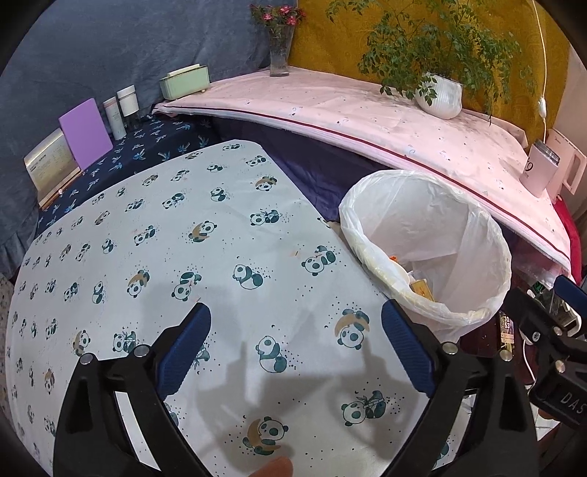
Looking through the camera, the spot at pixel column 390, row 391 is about 13.9 cm away.
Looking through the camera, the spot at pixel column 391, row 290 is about 19.2 cm away.
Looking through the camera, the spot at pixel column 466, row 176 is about 28.2 cm away.
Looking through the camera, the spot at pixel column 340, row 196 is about 68.2 cm away.
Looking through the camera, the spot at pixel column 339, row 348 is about 16.8 cm away.
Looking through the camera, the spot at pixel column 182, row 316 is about 18.7 cm away.
